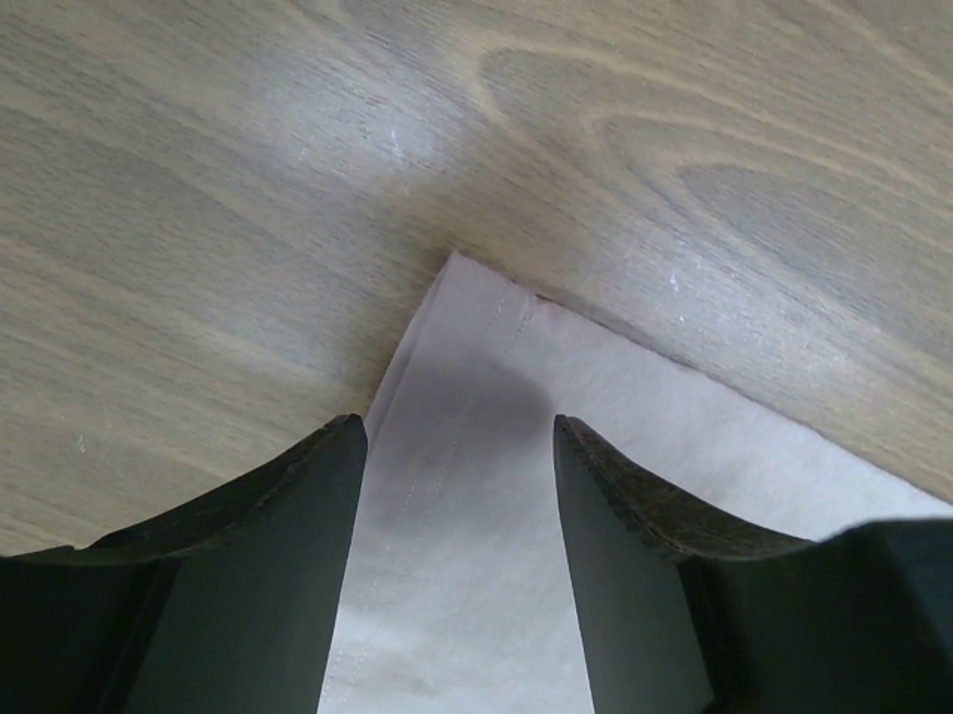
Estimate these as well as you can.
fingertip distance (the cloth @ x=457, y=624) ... 7 centimetres
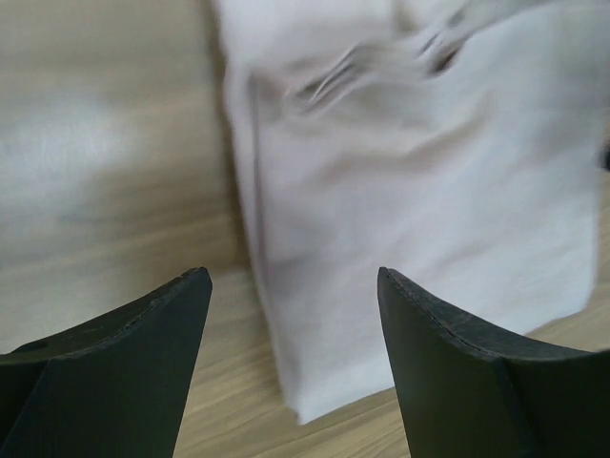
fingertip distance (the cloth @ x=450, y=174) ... 12 centimetres
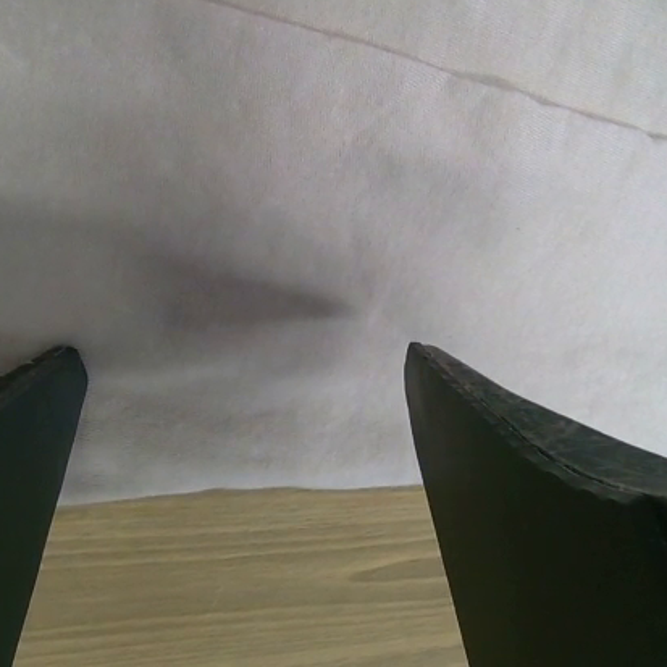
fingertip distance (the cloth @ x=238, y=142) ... 5 centimetres
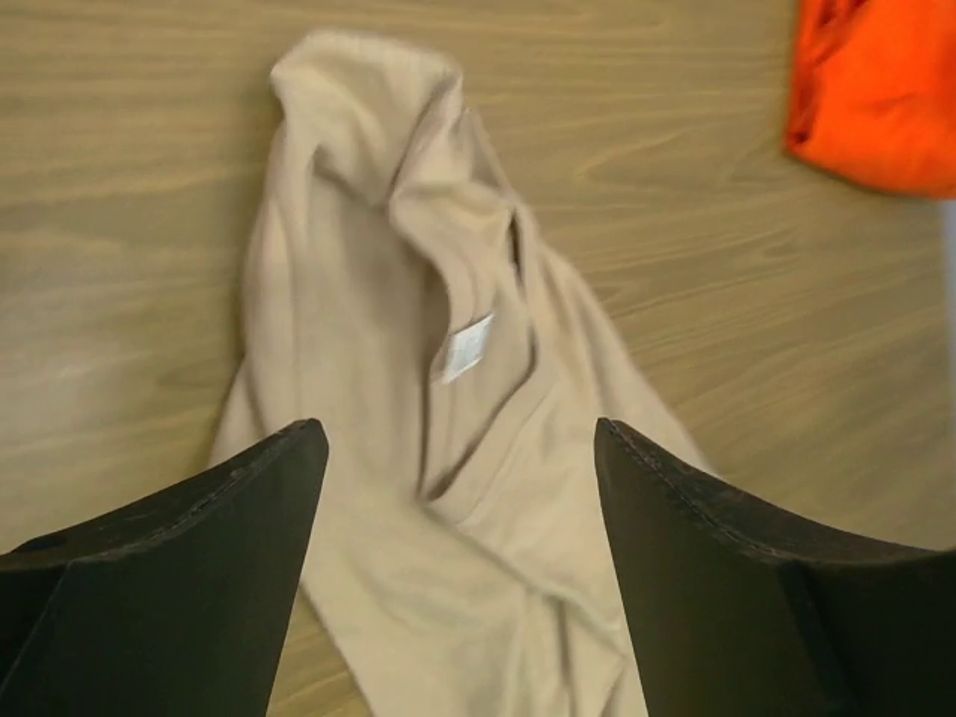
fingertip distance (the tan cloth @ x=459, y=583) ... 20 centimetres
